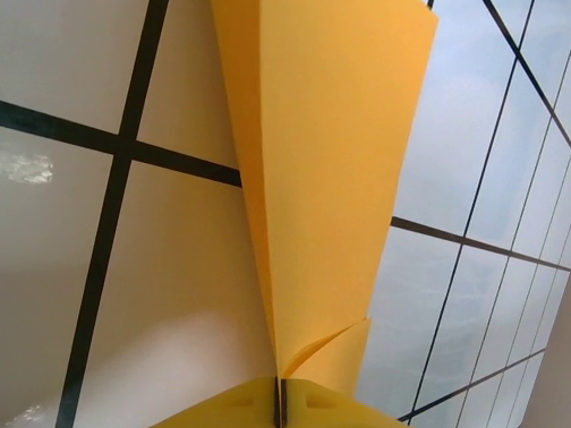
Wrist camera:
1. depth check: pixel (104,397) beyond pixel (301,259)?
nope
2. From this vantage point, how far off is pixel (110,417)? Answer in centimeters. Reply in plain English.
It's roughly 9.8 centimetres from the lens.
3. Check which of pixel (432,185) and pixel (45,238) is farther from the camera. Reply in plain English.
I'd go with pixel (432,185).
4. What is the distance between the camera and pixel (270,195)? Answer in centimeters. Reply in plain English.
Maybe 10.9 centimetres.
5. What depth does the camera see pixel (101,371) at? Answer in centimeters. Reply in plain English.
The depth is 9.4 centimetres.
